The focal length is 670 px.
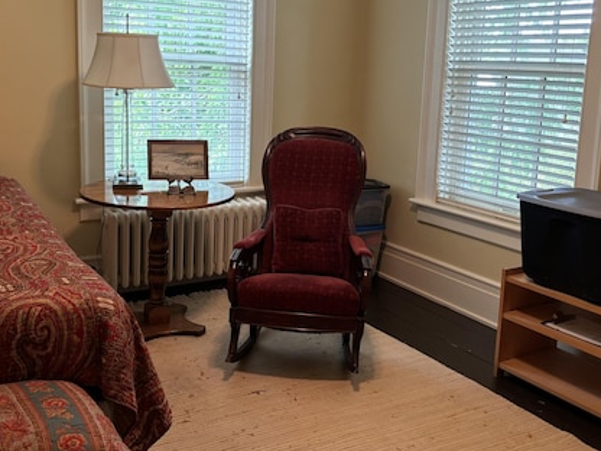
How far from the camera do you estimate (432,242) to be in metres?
4.18

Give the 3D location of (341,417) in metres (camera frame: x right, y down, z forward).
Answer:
(0.16, 0.77, 2.75)

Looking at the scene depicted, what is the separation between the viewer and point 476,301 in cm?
389

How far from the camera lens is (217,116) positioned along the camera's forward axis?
4.07 m

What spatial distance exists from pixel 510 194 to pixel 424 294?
3.06 ft

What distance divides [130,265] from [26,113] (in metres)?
1.01

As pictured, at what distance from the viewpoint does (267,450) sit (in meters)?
2.49

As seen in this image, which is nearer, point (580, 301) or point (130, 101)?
point (580, 301)

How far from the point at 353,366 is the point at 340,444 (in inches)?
22.5

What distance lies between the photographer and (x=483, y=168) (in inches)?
149

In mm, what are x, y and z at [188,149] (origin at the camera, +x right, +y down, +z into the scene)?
(-585, -396, 3443)

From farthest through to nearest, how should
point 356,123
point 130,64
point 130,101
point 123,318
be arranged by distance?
point 356,123, point 130,101, point 130,64, point 123,318

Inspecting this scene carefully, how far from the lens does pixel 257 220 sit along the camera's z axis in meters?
4.13

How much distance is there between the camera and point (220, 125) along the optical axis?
4.09 m

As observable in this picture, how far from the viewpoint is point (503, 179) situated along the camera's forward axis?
144 inches

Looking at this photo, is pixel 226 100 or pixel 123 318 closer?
pixel 123 318

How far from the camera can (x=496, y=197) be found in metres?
3.74

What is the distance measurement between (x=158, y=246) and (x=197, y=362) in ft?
2.03

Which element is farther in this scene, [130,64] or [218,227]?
[218,227]

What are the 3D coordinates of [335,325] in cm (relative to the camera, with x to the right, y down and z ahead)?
(16, 44, 301)

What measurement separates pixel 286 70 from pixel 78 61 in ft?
4.36

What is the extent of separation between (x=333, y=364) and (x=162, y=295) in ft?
3.14

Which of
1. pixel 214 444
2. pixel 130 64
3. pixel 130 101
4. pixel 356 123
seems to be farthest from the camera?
pixel 356 123
